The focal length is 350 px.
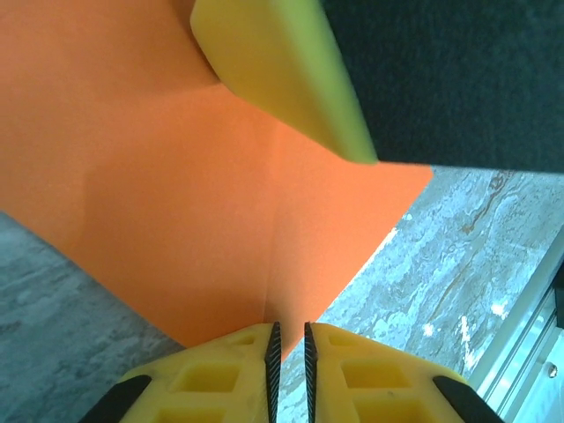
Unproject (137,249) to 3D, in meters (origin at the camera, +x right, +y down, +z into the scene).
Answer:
(-0.030, 0.008, 0.069)

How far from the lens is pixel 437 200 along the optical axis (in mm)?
131

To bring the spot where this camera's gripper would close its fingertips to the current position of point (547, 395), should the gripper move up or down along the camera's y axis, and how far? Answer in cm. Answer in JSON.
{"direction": "down", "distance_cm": 10.9}

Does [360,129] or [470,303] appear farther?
[470,303]

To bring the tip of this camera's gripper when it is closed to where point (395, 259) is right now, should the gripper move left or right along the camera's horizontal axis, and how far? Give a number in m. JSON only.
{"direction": "right", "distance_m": 0.037}

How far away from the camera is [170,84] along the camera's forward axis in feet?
0.220

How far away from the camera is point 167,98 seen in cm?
6.7

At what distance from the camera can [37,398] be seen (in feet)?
0.209

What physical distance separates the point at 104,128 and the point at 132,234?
2.1cm

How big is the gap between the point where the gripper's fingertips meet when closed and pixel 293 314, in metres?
0.008

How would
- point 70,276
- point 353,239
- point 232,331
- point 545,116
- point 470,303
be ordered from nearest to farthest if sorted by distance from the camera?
point 545,116 < point 70,276 < point 232,331 < point 353,239 < point 470,303

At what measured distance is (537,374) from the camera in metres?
0.246

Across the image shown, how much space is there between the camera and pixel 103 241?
65 millimetres

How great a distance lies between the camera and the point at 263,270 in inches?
3.49

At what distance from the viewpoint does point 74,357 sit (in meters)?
0.066

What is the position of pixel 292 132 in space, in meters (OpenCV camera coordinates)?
(0.001, -0.020, 0.086)

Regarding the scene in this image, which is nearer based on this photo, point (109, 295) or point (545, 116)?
point (545, 116)

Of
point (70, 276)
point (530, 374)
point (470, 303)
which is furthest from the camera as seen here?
point (530, 374)

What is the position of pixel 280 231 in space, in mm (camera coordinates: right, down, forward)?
(-1, 5, 89)

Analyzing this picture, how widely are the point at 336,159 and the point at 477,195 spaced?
8.6 centimetres

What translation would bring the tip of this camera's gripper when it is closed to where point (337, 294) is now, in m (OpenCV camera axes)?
(0.014, -0.009, 0.014)

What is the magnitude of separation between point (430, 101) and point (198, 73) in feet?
0.156

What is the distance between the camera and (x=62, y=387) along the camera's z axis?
0.216 feet

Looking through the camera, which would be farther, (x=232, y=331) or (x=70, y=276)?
(x=232, y=331)

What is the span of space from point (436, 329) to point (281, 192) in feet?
0.347

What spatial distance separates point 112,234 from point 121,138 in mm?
18
